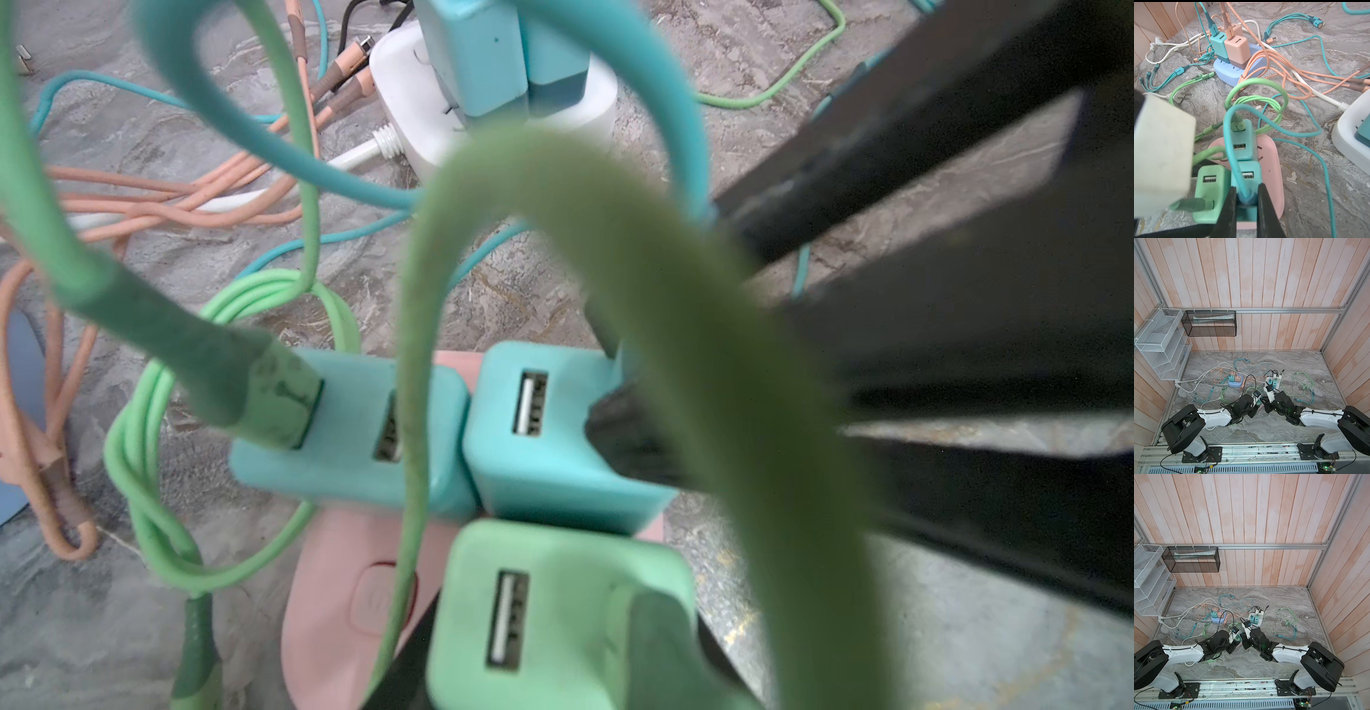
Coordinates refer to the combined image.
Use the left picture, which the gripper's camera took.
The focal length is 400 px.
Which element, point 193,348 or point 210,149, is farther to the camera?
point 210,149

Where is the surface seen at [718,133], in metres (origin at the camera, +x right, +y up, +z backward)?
(0.085, 0.112, -0.208)

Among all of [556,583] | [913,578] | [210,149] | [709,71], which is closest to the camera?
[556,583]

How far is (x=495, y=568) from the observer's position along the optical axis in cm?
6.3

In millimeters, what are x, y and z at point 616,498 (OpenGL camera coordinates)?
(10, -22, -70)

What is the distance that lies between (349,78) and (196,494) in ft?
0.620

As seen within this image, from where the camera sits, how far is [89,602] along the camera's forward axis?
0.426ft

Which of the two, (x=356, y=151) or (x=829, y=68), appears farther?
(x=829, y=68)

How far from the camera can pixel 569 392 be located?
0.072 m

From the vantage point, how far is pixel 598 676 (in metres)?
0.058

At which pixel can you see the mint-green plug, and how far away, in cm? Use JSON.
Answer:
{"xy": [551, 583], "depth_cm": 6.2}

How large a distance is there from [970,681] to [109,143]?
1.370 ft

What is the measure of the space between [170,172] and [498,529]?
0.251 m

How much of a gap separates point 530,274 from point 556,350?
10.6 cm

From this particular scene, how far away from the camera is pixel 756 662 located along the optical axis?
0.412 ft

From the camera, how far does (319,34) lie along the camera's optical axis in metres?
0.235

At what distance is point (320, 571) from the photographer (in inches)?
4.11

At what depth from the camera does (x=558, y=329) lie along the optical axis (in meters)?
0.167
